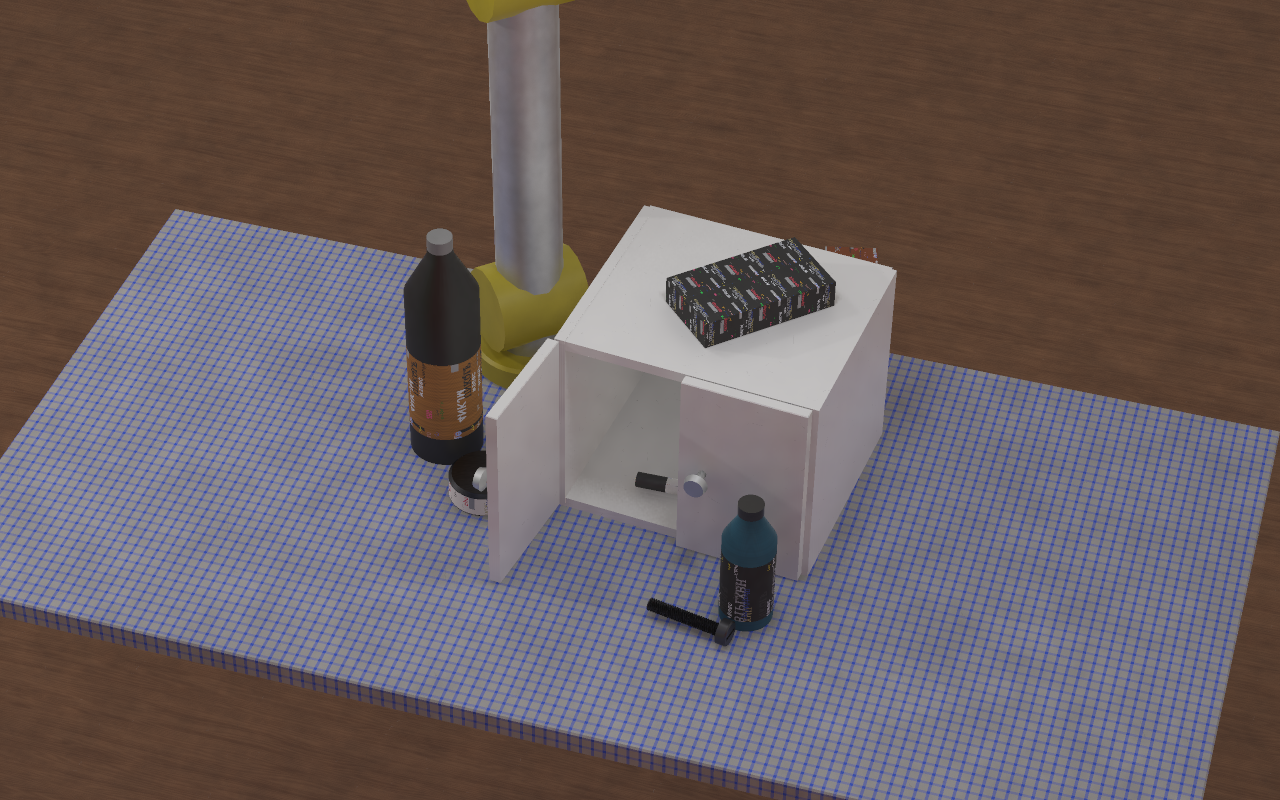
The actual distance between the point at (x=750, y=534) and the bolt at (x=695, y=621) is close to 0.13 meters.
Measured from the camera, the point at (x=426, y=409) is 3.49 meters away.
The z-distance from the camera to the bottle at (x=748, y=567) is 3.27 meters.
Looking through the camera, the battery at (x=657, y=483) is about 3.48 meters away.
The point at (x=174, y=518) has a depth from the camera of 3.47 meters.
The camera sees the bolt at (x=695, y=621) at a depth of 3.32 meters.
